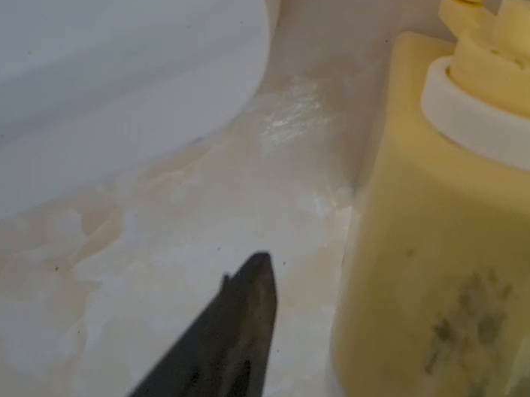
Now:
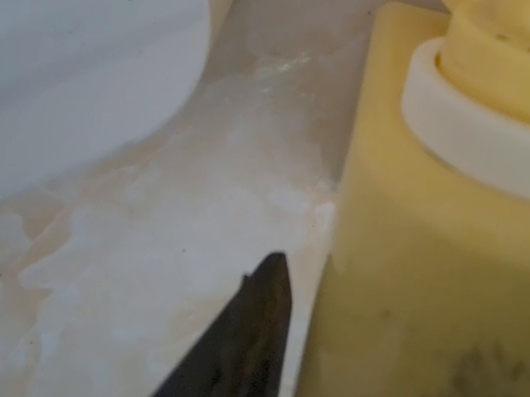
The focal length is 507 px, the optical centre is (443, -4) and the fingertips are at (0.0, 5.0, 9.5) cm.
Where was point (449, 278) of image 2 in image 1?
[456, 221]
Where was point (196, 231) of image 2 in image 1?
[230, 231]
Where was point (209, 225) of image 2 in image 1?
[242, 226]
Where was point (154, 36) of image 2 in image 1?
[208, 57]
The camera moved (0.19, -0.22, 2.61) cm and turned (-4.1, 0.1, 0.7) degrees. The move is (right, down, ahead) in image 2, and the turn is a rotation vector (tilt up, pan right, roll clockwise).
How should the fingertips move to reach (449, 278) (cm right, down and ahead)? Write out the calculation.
In image 1: (456, 221)
Lens distortion: small
Corrected for the turn = (456, 221) rotated by (4.1, -0.1, -0.7) degrees = (457, 179)
Shift in y = 179 − 278 = -99 px
Pixels from centre = 179 − (-4) = 183 px
Depth = (focal length × move down − pixels from centre × move ahead) / shift = (507 × (-0.22) − 183 × 2.61) / (-99) = (-111.54 − 477.63) / (-99) = -589.17 / (-99) = 6.0 cm
Right of the camera ≈ 0.1 cm
Down from the camera ≈ 3.1 cm
Offset = (right, down, depth) − fingertips = (0.1, 3.1, 6.0) − (0.0, 5.0, 9.5) = (0.1, -1.9, -3.5) cm
Would the fingertips close on that exact spot? no
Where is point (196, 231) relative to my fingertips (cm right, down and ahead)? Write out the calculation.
In image 1: (230, 231)
Lens distortion: small
Corrected for the turn = (230, 231) rotated by (4.1, -0.1, -0.7) degrees = (238, 191)
Shift in x = 238 − 196 = 42 px
Pixels from centre = 238 − 443 = -205 px
Depth = (focal length × move right − pixels from centre × move ahead) / shift = (507 × 0.19 − (-205) × 2.61) / 42 = (96.33 − (-535.05)) / 42 = 631.38 / 42 = 15.0 cm
Right of the camera ≈ -7.3 cm
Down from the camera ≈ 6.5 cm
Offset = (right, down, depth) − fingertips = (-7.3, 6.5, 15.0) − (0.0, 5.0, 9.5) = (-7.3, 1.5, 5.5) cm
Would the fingertips close on that exact spot? no
